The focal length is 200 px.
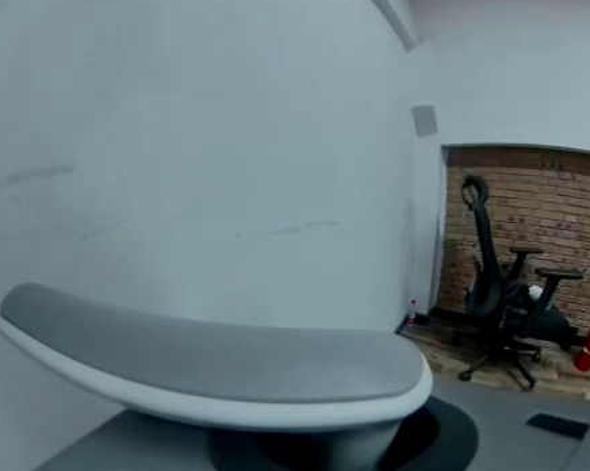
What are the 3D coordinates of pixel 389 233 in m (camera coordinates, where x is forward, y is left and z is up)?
(0.980, -0.481, 0.018)

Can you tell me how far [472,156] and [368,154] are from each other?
1064mm

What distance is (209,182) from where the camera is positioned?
38.3 cm

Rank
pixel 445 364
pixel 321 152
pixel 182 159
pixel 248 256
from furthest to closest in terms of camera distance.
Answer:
pixel 445 364 > pixel 321 152 > pixel 248 256 > pixel 182 159

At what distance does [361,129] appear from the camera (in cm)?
72.7

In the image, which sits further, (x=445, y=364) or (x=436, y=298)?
(x=436, y=298)

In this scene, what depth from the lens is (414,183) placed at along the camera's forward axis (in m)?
1.243

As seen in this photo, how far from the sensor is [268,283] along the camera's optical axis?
49.0 centimetres

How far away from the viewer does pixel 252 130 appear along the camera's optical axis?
433 mm

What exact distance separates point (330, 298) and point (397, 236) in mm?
648

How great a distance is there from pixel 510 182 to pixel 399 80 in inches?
40.22

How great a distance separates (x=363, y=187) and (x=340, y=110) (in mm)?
295

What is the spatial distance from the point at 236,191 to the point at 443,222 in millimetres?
1531

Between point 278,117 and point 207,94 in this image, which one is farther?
point 278,117

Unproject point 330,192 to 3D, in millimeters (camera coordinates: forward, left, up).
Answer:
(630, -109, 135)

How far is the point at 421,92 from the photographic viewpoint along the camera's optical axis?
109.9 centimetres

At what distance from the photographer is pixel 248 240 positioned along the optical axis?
449 millimetres

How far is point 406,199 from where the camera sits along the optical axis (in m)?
1.138

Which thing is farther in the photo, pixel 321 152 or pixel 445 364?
pixel 445 364

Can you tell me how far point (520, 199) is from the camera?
0.895 meters

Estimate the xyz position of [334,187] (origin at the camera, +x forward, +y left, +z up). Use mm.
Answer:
(643, -124, 156)

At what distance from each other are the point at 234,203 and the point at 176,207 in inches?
4.51

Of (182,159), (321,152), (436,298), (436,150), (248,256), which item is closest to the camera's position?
(182,159)
